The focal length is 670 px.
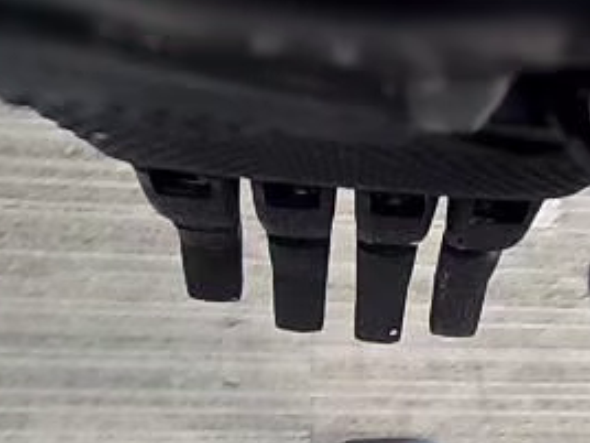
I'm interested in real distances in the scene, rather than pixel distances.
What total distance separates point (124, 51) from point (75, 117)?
18mm

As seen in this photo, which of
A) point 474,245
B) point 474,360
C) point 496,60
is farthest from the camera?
point 474,360

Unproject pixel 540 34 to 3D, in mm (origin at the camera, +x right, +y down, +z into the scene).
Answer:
(20, -15, 55)

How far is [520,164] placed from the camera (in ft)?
0.243

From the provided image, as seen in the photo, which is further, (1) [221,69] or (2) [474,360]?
(2) [474,360]

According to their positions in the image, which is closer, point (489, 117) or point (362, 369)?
point (489, 117)

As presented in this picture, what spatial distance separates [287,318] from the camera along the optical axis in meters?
0.173

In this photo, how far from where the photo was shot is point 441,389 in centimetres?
59.0

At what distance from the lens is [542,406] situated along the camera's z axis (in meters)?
0.578

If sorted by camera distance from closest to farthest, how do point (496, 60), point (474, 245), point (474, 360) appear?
point (496, 60), point (474, 245), point (474, 360)

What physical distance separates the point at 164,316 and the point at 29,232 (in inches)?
5.52

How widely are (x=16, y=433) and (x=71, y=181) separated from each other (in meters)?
0.230

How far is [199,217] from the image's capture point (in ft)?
0.420

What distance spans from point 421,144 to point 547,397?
0.576 metres

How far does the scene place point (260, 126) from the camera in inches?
2.89

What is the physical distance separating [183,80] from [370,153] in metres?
0.023

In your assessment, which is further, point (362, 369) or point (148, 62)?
point (362, 369)

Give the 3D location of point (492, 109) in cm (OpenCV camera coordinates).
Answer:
(1.8, -1.0, 6.3)

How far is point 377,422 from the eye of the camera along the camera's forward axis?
588 millimetres

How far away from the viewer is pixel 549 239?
0.613 meters

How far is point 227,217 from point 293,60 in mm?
71

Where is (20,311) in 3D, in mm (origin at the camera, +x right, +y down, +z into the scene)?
(-241, 85, 645)

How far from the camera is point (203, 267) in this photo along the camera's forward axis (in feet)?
0.519
